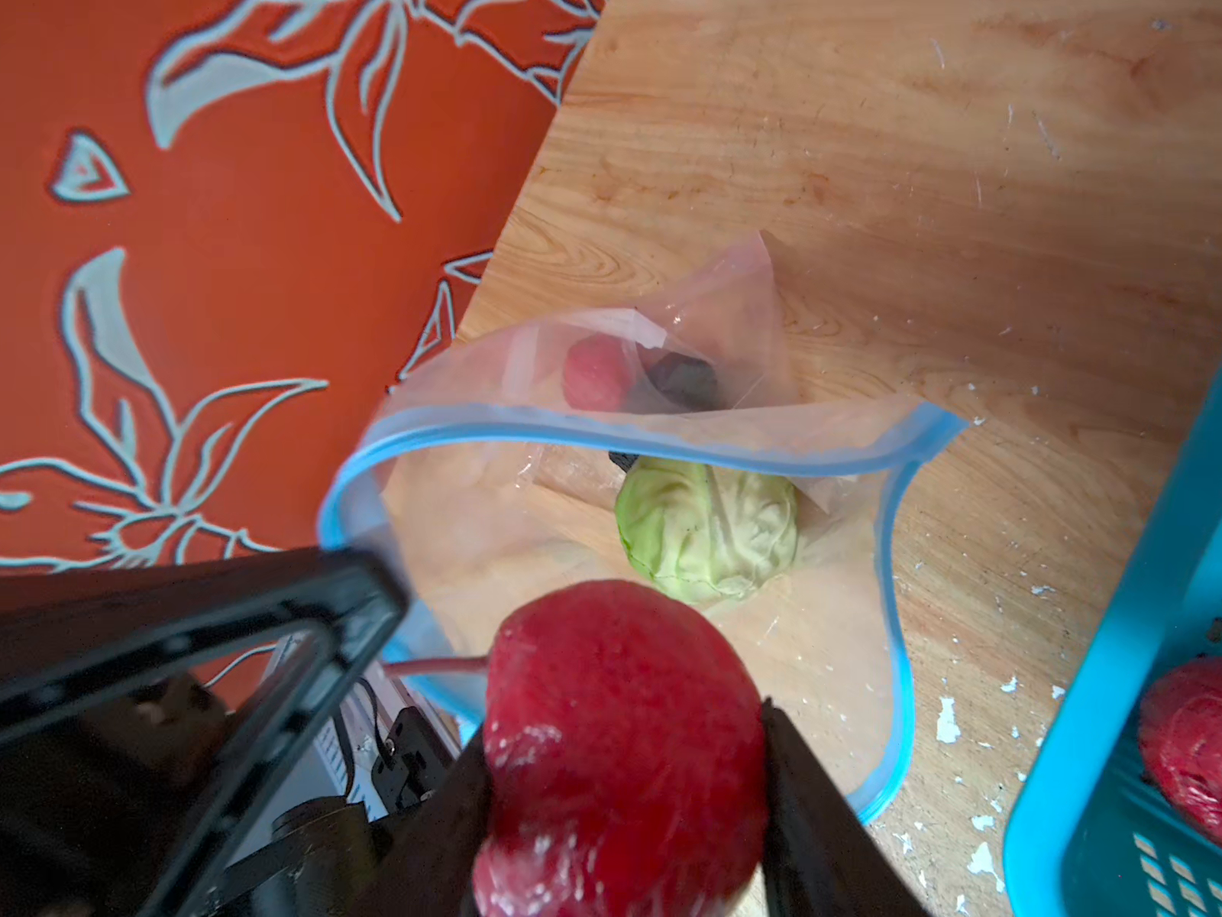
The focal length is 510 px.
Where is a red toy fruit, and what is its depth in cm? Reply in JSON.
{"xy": [623, 727], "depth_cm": 7.6}
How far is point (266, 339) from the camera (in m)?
0.452
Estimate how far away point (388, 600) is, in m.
0.102
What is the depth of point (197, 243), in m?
0.393
